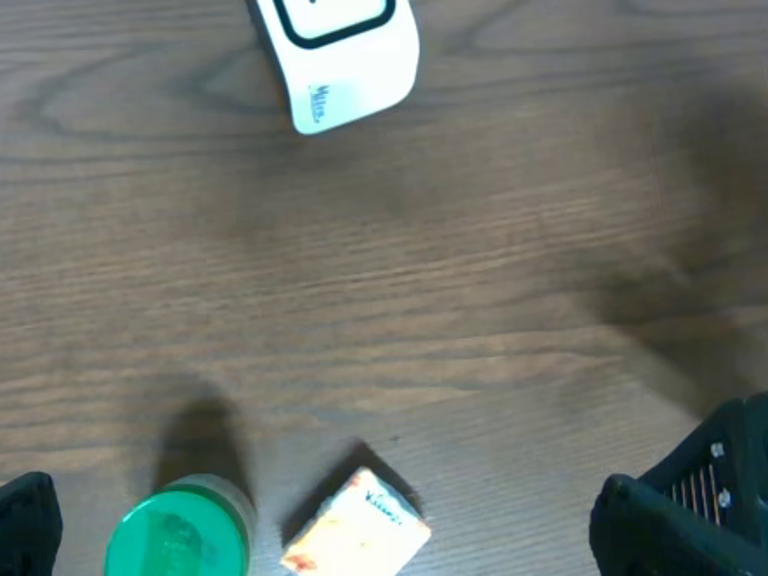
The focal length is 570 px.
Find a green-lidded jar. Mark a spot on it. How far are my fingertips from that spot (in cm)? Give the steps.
Where the fingertips would meet: at (316, 507), depth ≈ 9.5 cm
Green-lidded jar: at (181, 542), depth ≈ 26.0 cm
Forward = object depth - fingertip depth = 26.0 - 9.5 = 16.5 cm
Right of the fingertips ≈ -6.4 cm
Down from the fingertips ≈ 7.5 cm
Straight-line distance = √(forward² + right² + down²) = √(16.5² + (-6.4)² + 7.5²) = 19.2 cm
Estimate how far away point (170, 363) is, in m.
0.358
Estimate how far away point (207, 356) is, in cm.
36.0
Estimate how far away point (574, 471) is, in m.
0.356
